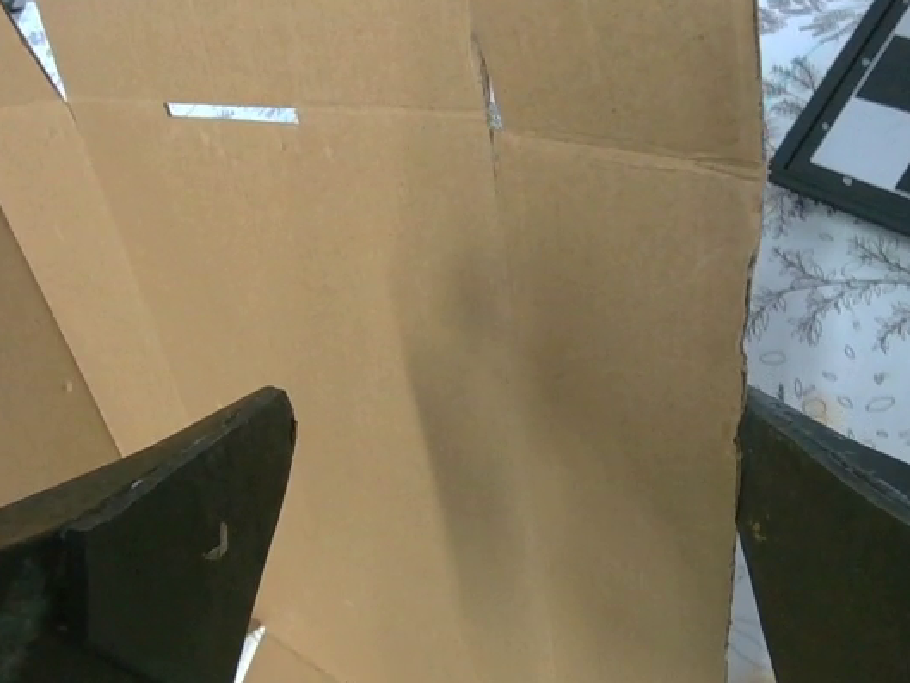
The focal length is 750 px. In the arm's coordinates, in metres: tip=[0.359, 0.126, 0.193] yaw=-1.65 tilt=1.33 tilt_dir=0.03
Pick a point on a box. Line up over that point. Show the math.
Box: at (73, 265)
Going straight down, the gripper lands at: (530, 419)
Error right in the image ≈ -0.193 m
Error up in the image ≈ 0.087 m
Image right, in the arm's axes = (cos(yaw), sin(yaw)) = (cos(-1.65), sin(-1.65)) = (-0.079, -0.997)
Image up, in the arm's axes = (-sin(yaw), cos(yaw)) = (0.997, -0.079)
Move = error right * image right + error up * image up = -0.193 * (-0.079, -0.997) + 0.087 * (0.997, -0.079) = (0.102, 0.186) m
Goal = tip + move = (0.359, 0.126) + (0.102, 0.186) = (0.461, 0.312) m
Distance to move = sqrt(0.102^2 + 0.186^2) = 0.212 m
Lined up already (within 0.02 m)? 0.212 >= 0.02, so no
